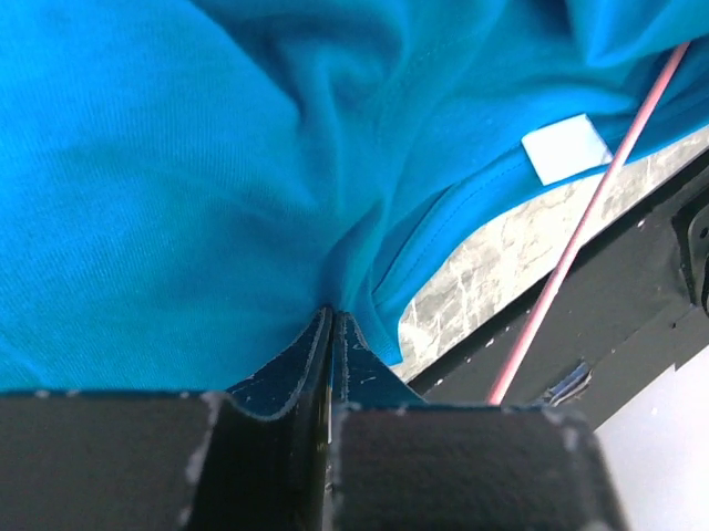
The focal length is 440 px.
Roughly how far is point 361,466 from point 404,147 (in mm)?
130

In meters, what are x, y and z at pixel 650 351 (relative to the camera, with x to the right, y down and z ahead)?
(0.178, 0.050, 0.257)

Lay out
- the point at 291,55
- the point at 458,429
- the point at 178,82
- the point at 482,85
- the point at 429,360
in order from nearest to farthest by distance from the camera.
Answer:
the point at 458,429
the point at 178,82
the point at 291,55
the point at 482,85
the point at 429,360

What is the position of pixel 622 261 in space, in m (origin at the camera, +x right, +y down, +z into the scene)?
(0.139, -0.003, 0.222)

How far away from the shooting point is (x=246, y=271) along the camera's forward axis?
120 mm

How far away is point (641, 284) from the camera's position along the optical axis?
0.766ft

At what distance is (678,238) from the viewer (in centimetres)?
22.8

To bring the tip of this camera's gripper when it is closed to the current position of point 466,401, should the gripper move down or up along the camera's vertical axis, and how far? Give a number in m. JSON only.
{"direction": "down", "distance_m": 0.049}

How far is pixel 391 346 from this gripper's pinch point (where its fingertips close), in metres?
0.04

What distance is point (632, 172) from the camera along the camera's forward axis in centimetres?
20.4

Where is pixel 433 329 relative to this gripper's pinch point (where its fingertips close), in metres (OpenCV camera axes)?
(0.042, 0.010, 0.045)

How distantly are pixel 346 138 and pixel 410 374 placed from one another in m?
0.12

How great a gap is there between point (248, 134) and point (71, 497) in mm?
90

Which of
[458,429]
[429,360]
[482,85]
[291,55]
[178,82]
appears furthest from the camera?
[429,360]

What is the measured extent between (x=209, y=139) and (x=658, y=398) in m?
0.32

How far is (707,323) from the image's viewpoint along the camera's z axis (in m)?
0.27

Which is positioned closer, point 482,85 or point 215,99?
point 215,99

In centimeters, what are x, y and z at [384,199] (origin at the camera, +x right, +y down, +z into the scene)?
(1.1, -2.3, 14.3)

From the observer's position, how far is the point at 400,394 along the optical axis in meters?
0.08

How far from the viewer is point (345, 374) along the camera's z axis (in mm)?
89

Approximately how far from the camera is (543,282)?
21.0cm

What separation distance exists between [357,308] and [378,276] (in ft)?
0.05

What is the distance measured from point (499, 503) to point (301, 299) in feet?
0.36

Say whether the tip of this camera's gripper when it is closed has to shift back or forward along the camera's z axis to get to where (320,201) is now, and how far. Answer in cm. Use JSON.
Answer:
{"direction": "back", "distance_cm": 2.6}

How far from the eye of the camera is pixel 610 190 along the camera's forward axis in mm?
203

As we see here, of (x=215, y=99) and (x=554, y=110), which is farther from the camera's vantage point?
(x=554, y=110)

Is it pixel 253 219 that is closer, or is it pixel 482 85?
pixel 253 219
